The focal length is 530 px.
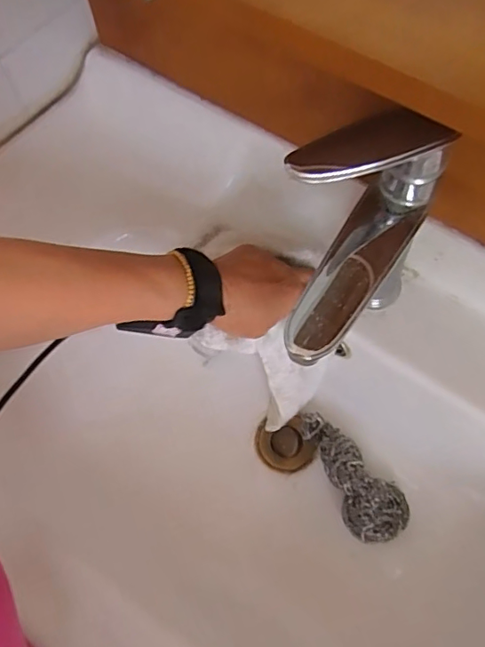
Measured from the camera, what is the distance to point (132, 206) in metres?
0.57

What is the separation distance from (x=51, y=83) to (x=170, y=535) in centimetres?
47.9

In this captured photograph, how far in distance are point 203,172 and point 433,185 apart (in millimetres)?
263

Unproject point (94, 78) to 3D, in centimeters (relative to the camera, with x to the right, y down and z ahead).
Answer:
(-15.8, -26.2, 58.4)

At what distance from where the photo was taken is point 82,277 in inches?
13.58

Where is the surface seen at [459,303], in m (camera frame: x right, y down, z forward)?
(0.206, -0.019, 0.494)

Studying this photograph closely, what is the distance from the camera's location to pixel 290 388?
559mm

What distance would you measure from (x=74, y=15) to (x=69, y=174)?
16.0 cm

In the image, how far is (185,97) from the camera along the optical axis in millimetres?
546

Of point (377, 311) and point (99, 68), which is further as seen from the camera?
point (99, 68)

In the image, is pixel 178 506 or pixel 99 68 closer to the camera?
pixel 178 506

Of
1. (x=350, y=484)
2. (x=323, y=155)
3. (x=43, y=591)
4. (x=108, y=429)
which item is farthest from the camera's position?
(x=108, y=429)

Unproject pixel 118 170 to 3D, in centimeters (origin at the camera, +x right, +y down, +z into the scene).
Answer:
(-13.1, -16.2, 57.3)

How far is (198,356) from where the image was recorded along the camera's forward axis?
0.59m

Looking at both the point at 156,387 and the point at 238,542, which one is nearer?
the point at 238,542

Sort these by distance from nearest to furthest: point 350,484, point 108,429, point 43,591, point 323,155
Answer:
point 323,155 → point 43,591 → point 350,484 → point 108,429

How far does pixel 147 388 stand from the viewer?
22.70 inches

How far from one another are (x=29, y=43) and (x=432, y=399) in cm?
52.2

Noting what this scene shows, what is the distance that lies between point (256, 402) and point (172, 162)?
27.2cm

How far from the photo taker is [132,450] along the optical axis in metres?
0.54

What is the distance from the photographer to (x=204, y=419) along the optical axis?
57.9 centimetres

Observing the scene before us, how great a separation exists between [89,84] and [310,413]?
424mm

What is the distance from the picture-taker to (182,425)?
1.879ft
